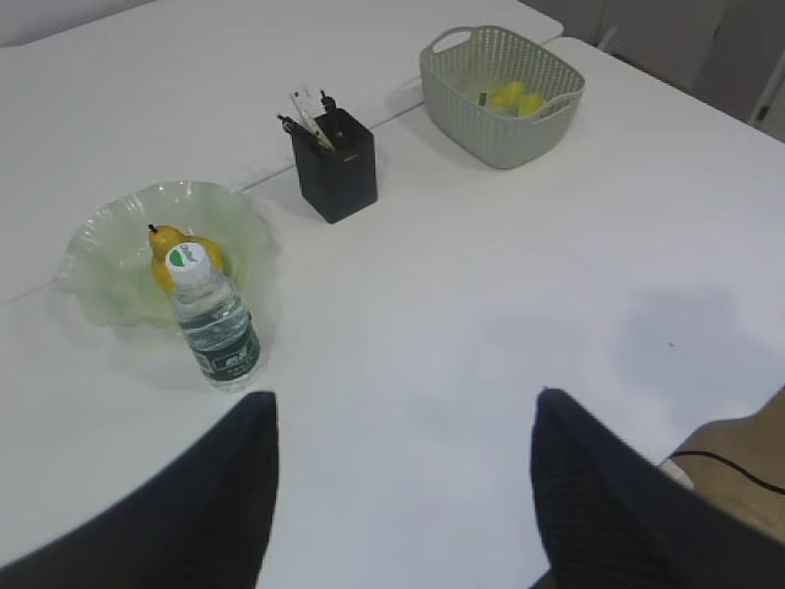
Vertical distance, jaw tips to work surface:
42cm.
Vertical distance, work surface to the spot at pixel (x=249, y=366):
3cm.
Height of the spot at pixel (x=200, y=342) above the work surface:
9cm.
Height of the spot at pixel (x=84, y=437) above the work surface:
0cm.
